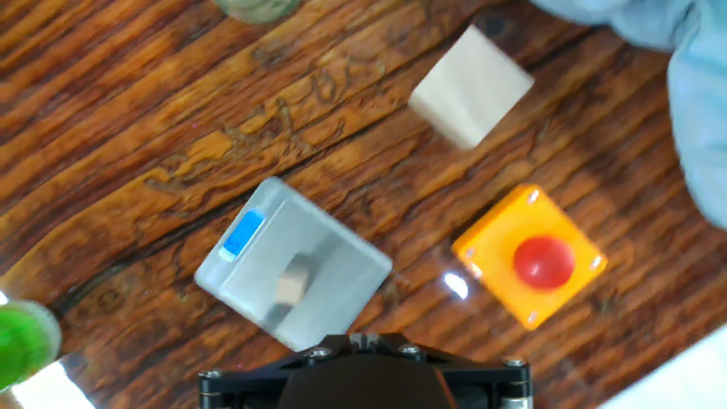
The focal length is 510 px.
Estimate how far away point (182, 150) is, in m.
0.417
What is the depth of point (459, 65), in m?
0.355
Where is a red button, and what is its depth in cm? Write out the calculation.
Location: (543, 260)
Edge pixels: (514, 263), (574, 263)
Size in pixels = 574 - 514 = 60 px
Actual size ~ 3.9 cm
Distance from the camera = focal length * actual size / size in pixels = 510 * 3.9 / 60 = 33.1 cm
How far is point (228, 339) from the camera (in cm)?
42.8
